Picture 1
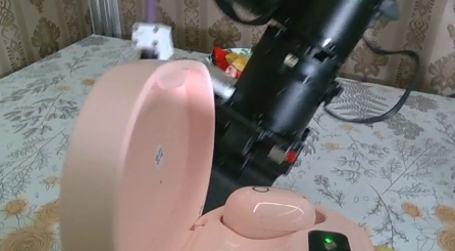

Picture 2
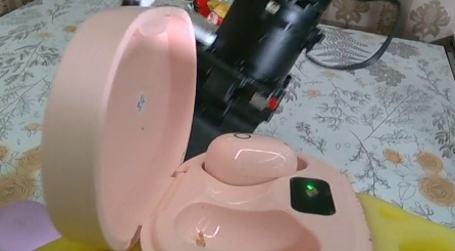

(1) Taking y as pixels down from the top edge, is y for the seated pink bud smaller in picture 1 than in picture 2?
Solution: No.
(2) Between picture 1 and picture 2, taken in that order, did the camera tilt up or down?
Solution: Down.
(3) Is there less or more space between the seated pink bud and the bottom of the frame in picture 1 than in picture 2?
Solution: Less.
